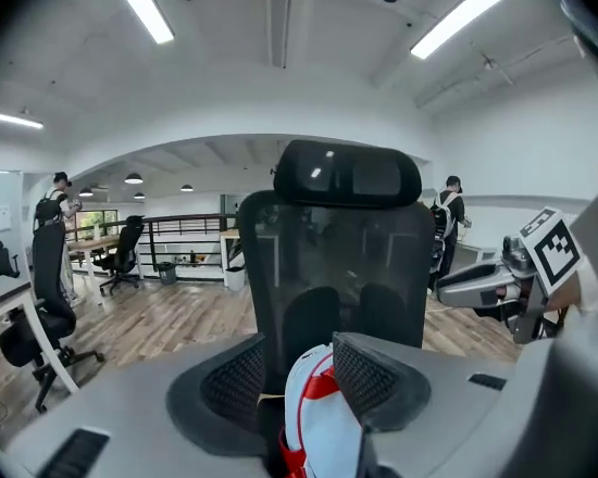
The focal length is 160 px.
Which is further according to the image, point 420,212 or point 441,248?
point 441,248

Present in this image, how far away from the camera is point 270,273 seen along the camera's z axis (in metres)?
0.364

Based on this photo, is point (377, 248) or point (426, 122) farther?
point (426, 122)

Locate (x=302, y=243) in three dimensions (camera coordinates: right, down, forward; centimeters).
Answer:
(0.9, 1.1, 38.3)

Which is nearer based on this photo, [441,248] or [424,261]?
[424,261]

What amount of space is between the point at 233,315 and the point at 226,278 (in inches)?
28.60

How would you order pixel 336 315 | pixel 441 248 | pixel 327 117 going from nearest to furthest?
pixel 336 315 < pixel 441 248 < pixel 327 117

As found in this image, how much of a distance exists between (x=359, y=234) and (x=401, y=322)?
265 mm

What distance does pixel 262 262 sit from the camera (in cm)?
36.5

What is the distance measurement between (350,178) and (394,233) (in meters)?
0.181

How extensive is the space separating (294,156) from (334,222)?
0.178 meters

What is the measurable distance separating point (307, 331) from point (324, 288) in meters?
0.112

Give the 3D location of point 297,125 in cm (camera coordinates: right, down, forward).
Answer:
(-3.6, -165.7, 216.2)

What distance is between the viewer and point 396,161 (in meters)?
0.353

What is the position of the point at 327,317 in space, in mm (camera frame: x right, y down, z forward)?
(67, 186, 356)

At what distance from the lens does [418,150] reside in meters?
2.344

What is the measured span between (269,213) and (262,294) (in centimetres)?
18.9

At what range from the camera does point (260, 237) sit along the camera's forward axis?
0.370 metres

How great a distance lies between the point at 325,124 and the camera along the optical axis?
2.192 metres

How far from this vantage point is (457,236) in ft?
5.093

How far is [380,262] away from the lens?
387 millimetres

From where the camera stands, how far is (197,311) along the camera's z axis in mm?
1517

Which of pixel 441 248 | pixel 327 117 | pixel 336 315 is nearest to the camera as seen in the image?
pixel 336 315
